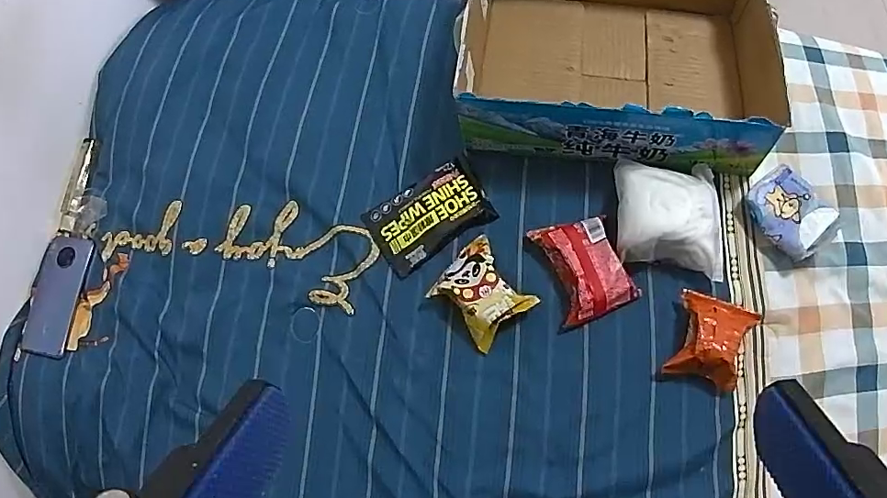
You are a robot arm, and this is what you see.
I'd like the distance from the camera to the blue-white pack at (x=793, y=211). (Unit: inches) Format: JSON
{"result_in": 21.8}
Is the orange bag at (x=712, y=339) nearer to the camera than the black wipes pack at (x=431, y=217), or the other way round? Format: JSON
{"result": "orange bag"}
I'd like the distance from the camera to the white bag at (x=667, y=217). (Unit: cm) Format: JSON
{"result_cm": 53.5}
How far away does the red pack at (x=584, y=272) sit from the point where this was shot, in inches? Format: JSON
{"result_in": 21.1}
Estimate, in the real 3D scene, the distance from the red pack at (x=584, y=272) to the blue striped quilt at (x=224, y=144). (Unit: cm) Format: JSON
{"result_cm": 44.2}
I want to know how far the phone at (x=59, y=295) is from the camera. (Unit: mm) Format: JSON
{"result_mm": 504}
